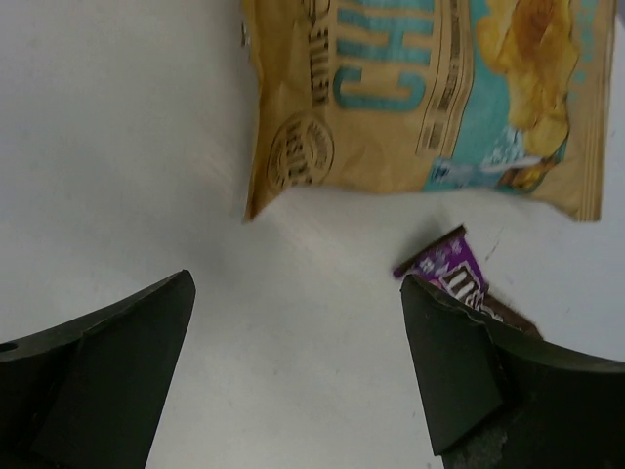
**how much left or right till im lined up with the gold chip bag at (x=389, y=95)
In cm, please. Digits only. Positive means right.**
4.6

**Question for the scene: gripper goes 4.5 centimeters ahead in its facing direction — is the gold chip bag still beyond it?**
Yep

